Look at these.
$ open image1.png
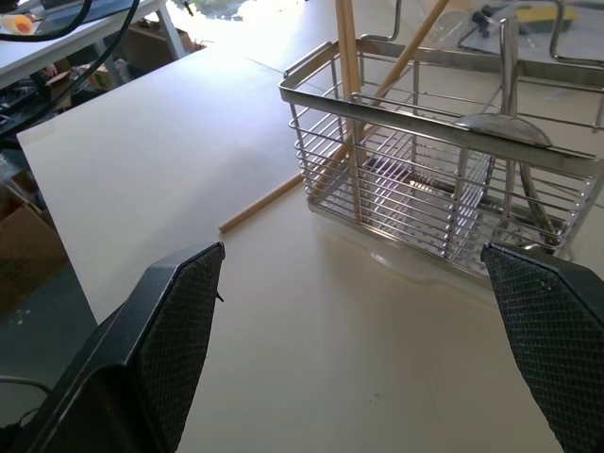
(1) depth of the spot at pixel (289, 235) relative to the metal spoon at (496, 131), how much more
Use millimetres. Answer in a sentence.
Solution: Behind the metal spoon at (496, 131), at a greater camera distance, sits the spot at pixel (289, 235), by 177 mm.
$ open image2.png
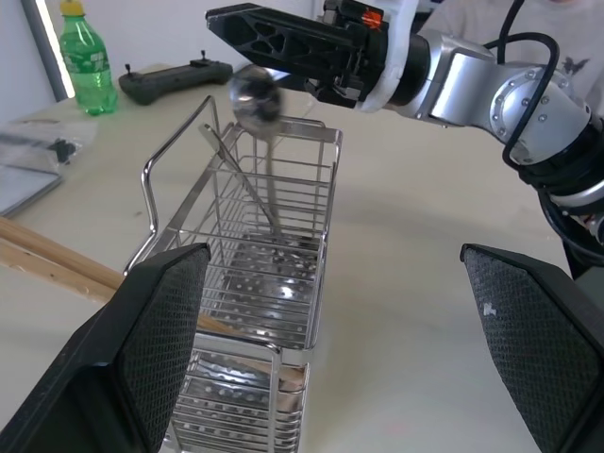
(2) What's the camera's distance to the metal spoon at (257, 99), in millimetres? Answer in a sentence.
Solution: The image puts the metal spoon at (257, 99) at a depth of 200 mm.
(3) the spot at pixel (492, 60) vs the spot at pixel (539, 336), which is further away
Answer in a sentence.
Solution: Between the spot at pixel (492, 60) and the spot at pixel (539, 336), the more distant from the lens is the spot at pixel (492, 60).
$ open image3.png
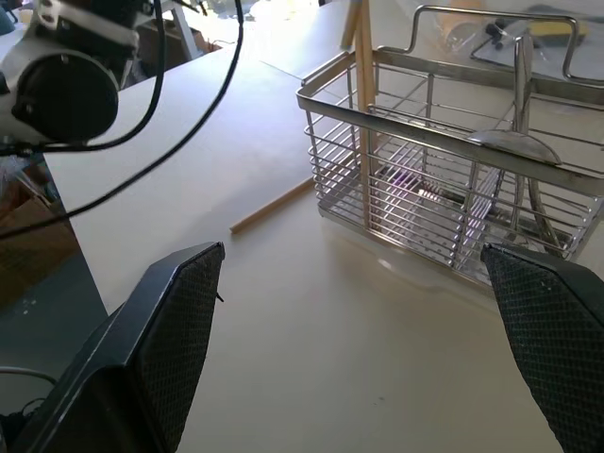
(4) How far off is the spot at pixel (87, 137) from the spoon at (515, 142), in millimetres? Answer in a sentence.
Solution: The distance of the spoon at (515, 142) from the spot at pixel (87, 137) is about 278 mm.
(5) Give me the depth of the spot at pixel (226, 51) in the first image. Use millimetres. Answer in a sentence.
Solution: Measured from the camera, the spot at pixel (226, 51) in the first image is 717 mm away.
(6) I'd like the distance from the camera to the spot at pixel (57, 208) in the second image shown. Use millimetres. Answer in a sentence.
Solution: The distance from the camera to the spot at pixel (57, 208) in the second image shown is 407 mm.
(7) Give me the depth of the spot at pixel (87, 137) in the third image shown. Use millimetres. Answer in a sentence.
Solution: The distance from the camera to the spot at pixel (87, 137) in the third image shown is 270 mm.
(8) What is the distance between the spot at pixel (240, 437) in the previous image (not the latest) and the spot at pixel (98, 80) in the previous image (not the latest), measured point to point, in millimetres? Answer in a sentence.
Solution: A string stretched from the spot at pixel (240, 437) in the previous image (not the latest) to the spot at pixel (98, 80) in the previous image (not the latest) would measure 579 mm.
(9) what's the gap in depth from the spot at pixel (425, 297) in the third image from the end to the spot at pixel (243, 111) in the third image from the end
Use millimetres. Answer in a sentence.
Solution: The offset in depth of the spot at pixel (243, 111) in the third image from the end relative to the spot at pixel (425, 297) in the third image from the end is 258 mm.
